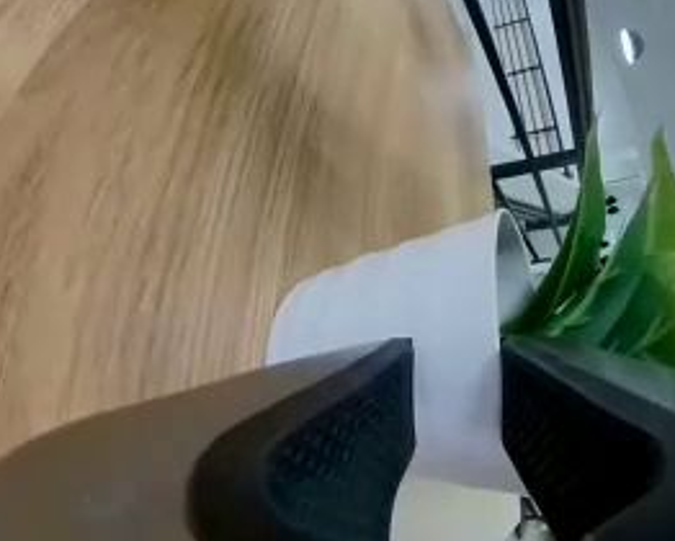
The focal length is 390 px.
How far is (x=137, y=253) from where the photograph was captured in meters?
0.123

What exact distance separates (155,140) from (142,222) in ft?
0.092

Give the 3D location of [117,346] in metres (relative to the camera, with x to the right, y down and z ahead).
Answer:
(-0.064, 0.024, 0.116)

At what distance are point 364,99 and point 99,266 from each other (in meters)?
0.207

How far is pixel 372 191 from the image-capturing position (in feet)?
0.844

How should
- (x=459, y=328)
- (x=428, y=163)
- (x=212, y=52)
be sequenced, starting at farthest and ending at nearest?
(x=428, y=163)
(x=212, y=52)
(x=459, y=328)

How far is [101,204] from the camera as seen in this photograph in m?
0.113

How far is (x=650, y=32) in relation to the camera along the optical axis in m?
3.858

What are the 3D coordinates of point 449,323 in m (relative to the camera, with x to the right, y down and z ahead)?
(0.032, 0.016, 0.113)

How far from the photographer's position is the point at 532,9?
16.032ft

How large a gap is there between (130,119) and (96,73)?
0.018 meters

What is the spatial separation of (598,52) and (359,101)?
22.081ft

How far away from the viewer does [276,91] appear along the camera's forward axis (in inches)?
7.08

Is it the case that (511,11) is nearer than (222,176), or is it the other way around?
(222,176)

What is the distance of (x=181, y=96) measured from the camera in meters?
0.135

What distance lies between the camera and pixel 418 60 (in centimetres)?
36.8

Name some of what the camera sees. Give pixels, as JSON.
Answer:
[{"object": "white pot", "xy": [413, 305]}]
